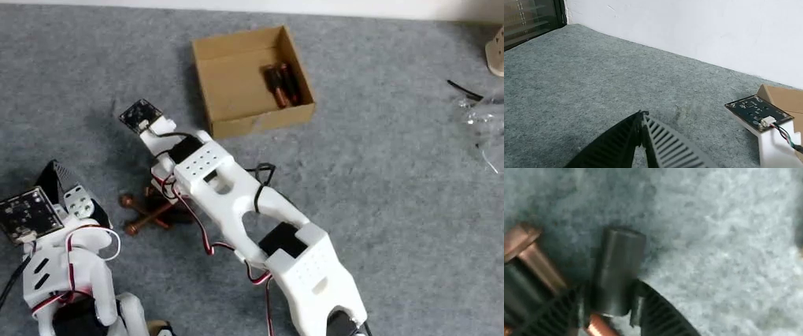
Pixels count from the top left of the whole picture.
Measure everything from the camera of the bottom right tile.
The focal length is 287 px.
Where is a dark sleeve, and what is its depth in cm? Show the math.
Pixel: (617, 266)
Edge pixels: (605, 315), (627, 228)
Span in the image = √((627 − 605)² + (315 − 228)²) = 90 px
Actual span ≈ 3.5 cm
Depth = focal length × actual span ÷ span in the image = 287 × 3.5 ÷ 90 = 11.2 cm
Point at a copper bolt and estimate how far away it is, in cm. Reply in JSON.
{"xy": [536, 257], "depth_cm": 11.4}
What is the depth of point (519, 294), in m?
0.114
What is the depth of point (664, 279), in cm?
12.7
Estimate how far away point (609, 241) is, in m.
0.110
